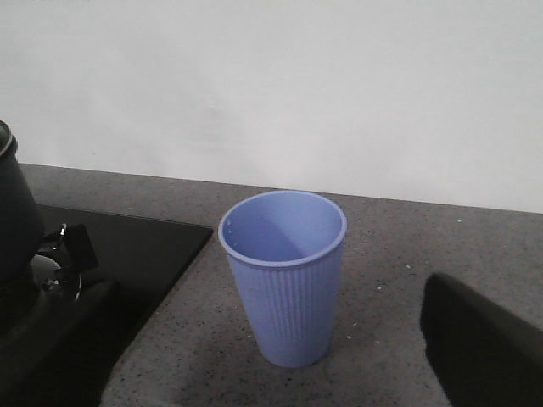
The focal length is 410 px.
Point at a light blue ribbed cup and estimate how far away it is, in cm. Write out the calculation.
Position in the image: (282, 236)
Opposite edges: (265, 357), (287, 191)
Size in pixels = √((287 − 265)² + (357 − 191)²) = 167 px
Real size ≈ 12.1 cm
Distance from the camera = focal length × real size / size in pixels = 410 × 12.1 / 167 = 29.7 cm
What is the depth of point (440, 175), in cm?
45.3
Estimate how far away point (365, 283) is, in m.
0.367
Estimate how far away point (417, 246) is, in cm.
40.3
